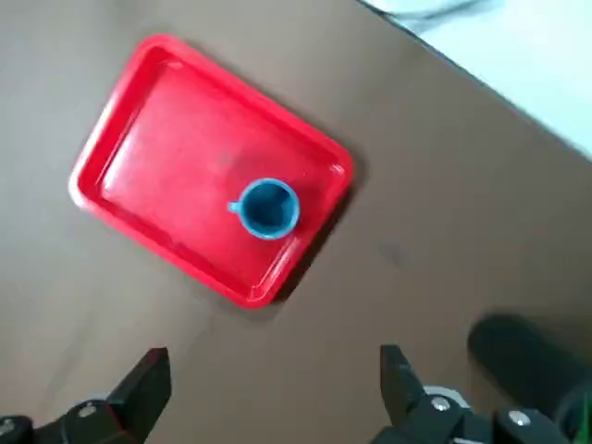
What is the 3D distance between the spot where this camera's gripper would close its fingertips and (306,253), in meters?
0.375

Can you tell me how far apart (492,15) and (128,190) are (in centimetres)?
56.2

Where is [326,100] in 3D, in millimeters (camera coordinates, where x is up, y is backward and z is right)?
(172, -500, 42)

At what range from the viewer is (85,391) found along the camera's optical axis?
22.52 inches

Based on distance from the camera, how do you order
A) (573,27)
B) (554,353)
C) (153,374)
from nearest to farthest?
(153,374) < (554,353) < (573,27)

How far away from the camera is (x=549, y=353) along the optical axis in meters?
0.389

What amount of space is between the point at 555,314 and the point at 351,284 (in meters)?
0.306

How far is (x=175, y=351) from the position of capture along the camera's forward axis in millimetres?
558

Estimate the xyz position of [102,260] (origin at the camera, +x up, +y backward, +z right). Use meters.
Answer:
(-0.056, -0.542, -0.297)

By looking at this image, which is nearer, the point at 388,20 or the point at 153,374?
the point at 153,374

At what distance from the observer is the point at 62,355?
565 millimetres

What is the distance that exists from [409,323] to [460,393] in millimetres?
141

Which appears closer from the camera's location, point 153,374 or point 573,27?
point 153,374

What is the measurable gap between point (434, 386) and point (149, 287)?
0.463 m

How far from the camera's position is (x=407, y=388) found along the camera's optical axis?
0.348 feet

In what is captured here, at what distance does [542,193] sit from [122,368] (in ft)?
2.250

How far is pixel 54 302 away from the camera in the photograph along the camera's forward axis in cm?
55.4

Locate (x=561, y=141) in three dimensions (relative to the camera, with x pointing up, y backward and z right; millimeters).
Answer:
(114, -495, 368)

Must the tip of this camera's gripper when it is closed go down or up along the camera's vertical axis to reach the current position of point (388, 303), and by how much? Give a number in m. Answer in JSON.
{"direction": "down", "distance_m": 0.065}

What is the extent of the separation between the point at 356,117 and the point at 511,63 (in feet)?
0.721

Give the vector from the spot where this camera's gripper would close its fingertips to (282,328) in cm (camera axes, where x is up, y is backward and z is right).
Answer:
(-10.6, -39.1, -1.4)

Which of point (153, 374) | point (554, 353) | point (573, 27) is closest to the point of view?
point (153, 374)

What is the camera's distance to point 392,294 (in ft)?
1.748

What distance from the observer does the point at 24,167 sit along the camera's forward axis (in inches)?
20.79

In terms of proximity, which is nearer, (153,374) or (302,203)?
(153,374)

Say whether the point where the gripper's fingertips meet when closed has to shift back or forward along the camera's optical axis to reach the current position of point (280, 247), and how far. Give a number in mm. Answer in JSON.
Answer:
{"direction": "forward", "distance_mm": 371}

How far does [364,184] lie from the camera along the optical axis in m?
0.513
